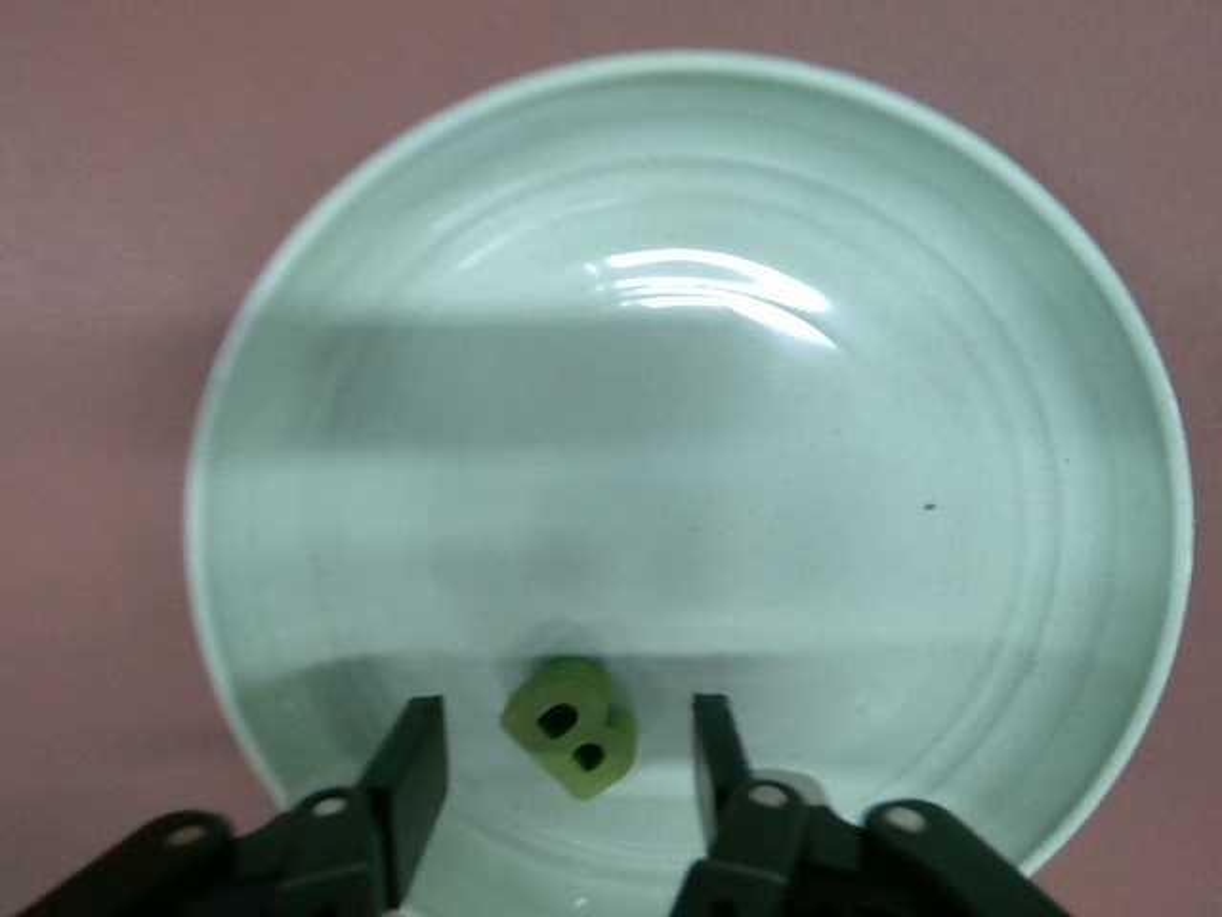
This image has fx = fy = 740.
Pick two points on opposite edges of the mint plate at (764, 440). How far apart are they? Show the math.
True span ~ 19.4 cm
Edge pixels: (185, 540), (1181, 422)
Span in pixels = sqrt((1181 - 185)**2 + (540 - 422)**2) = 1003 px
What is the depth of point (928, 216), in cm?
14.2
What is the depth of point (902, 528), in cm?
16.4
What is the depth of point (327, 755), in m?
0.168
